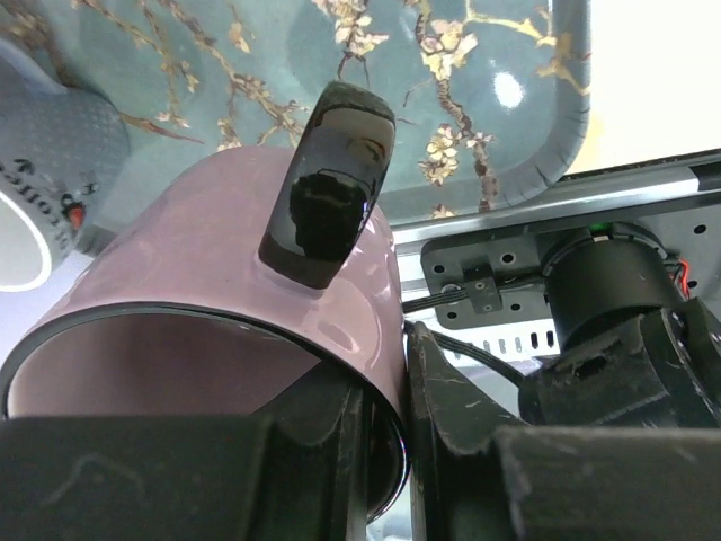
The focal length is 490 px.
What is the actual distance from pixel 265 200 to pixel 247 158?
0.077 feet

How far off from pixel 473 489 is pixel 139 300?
0.211 ft

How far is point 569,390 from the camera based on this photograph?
183mm

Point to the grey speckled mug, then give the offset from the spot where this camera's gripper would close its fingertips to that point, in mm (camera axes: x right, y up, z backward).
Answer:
[2, 169], offset (-140, 56, -36)

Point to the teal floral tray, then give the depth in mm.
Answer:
[488, 102], 223 mm

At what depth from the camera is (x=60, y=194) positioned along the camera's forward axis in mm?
203

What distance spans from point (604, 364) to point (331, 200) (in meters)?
0.144

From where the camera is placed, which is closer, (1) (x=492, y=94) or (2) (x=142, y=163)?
(1) (x=492, y=94)

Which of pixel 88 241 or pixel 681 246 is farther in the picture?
pixel 88 241

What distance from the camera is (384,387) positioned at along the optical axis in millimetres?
94

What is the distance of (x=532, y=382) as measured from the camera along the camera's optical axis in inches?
7.91

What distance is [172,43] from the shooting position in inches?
8.84

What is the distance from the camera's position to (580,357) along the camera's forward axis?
190 millimetres

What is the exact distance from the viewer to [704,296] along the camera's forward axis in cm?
27.6

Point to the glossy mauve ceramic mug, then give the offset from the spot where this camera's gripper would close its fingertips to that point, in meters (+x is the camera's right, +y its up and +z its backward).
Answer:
(228, 282), offset (-0.032, 0.017, 0.061)

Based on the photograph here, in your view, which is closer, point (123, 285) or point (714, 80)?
point (123, 285)

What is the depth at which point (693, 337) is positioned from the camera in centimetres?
17.2

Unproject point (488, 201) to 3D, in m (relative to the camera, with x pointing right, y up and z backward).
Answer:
(0.065, 0.035, -0.244)

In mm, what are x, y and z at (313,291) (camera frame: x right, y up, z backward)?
(-9, -4, -93)
